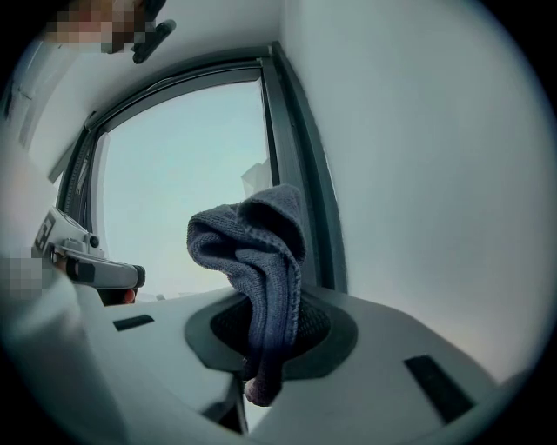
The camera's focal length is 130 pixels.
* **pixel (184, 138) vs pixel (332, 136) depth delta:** 7 inches
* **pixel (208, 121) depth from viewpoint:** 13 inches
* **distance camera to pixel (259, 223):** 3 inches
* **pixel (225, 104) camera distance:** 13 inches
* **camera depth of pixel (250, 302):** 3 inches
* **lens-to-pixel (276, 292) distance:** 3 inches
